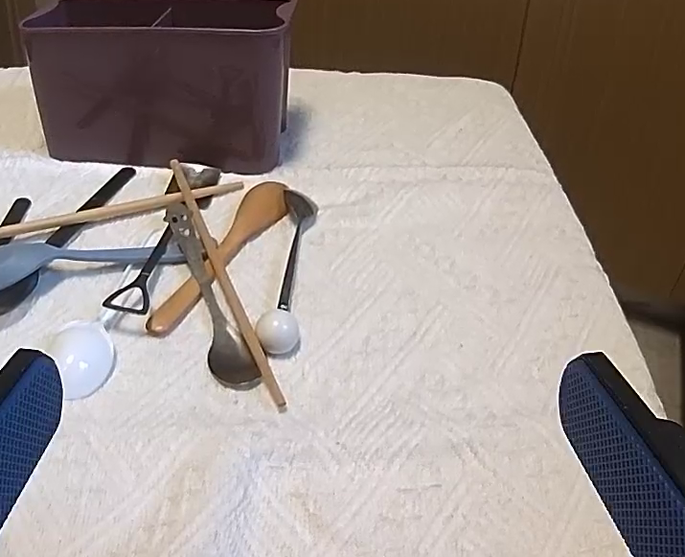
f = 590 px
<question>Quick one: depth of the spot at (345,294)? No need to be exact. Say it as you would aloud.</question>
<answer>Thirteen inches</answer>
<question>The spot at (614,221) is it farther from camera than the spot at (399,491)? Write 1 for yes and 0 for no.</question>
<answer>1</answer>
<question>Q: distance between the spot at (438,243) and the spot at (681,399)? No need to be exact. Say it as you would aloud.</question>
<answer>Thirty-one inches</answer>
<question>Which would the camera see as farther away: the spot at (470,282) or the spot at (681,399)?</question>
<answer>The spot at (681,399)</answer>
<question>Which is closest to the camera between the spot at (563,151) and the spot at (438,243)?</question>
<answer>The spot at (438,243)</answer>
